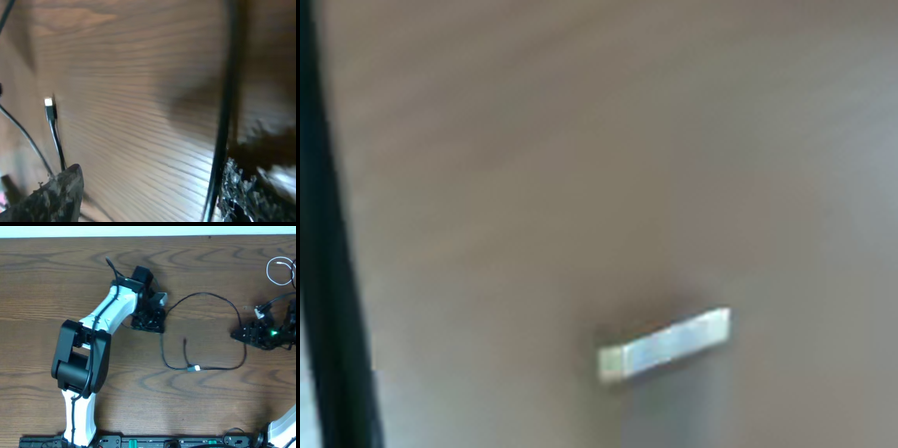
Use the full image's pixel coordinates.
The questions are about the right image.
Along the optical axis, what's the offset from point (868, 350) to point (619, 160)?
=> Roughly -0.057 m
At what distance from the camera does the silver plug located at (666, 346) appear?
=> Roughly 0.166 m
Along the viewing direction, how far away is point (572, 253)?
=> Roughly 0.147 m
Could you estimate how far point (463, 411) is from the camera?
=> Roughly 0.142 m
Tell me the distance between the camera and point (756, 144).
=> Roughly 0.166 m
